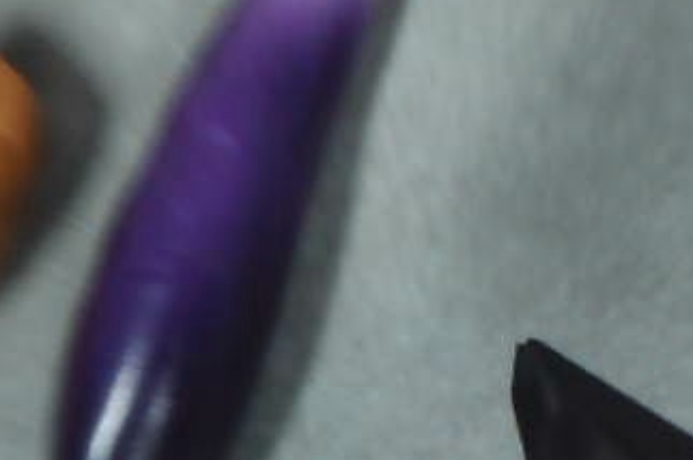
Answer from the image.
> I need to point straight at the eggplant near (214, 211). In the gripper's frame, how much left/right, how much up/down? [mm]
It's 7 mm to the left and 27 mm down in the gripper's frame.
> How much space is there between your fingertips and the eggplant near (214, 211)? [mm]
Distance is 109 mm.
